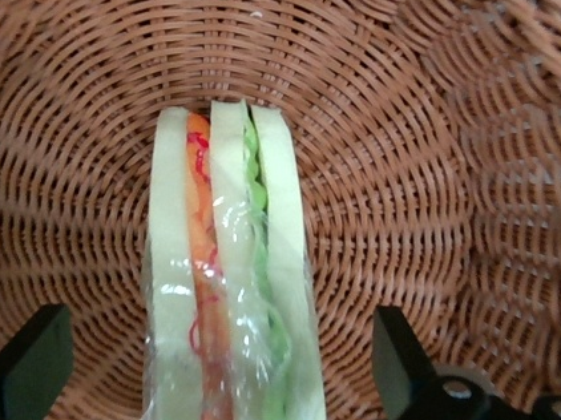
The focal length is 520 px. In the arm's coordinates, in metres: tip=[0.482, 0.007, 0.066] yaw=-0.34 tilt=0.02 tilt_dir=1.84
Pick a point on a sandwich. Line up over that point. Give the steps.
Sandwich: pixel (227, 275)
Going straight down, the gripper lands at: (225, 314)
Offset right in the picture ≈ 0.002 m
Offset up in the picture ≈ 0.016 m
Picture right, in the arm's axes = (cos(yaw), sin(yaw)) = (cos(-0.34), sin(-0.34)) = (0.943, -0.333)
Picture up, in the arm's axes = (-sin(yaw), cos(yaw)) = (0.333, 0.943)
Move = offset right × picture right + offset up × picture up = 0.002 × (0.943, -0.333) + 0.016 × (0.333, 0.943) = (0.007, 0.014) m
Target = tip + move = (0.482, 0.007) + (0.007, 0.014) = (0.489, 0.021) m
Length of the move = √(0.007² + 0.014²) = 0.016 m
Lined up before moving (within 0.02 m)? 0.016 < 0.02, so yes
